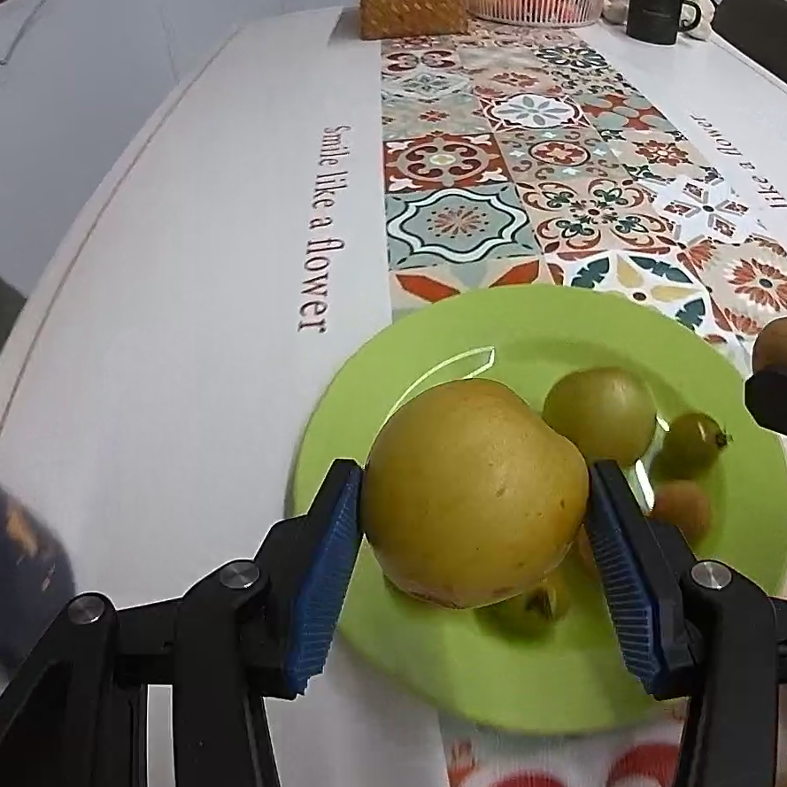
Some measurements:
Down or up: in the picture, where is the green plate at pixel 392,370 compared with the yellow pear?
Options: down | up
up
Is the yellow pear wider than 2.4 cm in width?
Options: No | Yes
Yes
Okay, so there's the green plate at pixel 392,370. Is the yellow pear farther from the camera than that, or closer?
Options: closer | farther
closer
